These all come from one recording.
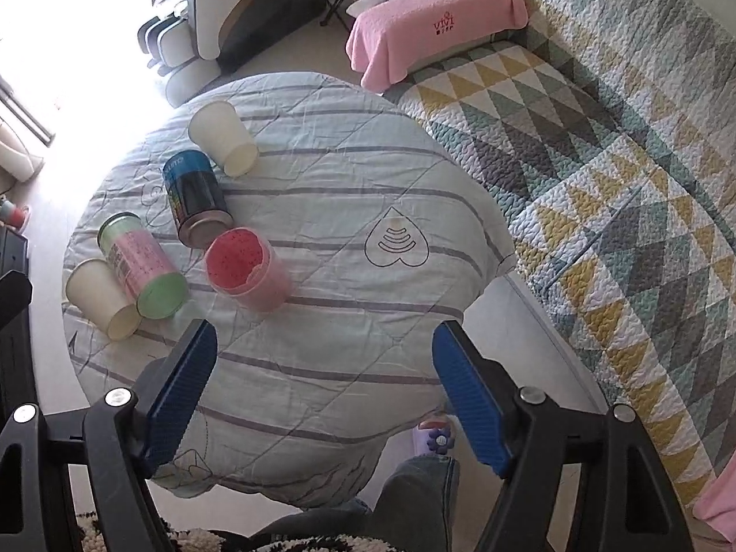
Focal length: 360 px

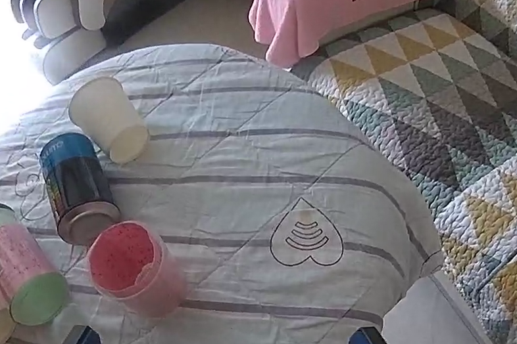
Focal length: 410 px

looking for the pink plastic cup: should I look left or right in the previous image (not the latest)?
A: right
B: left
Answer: B
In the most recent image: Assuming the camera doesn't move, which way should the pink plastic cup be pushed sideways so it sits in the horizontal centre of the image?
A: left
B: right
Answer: B
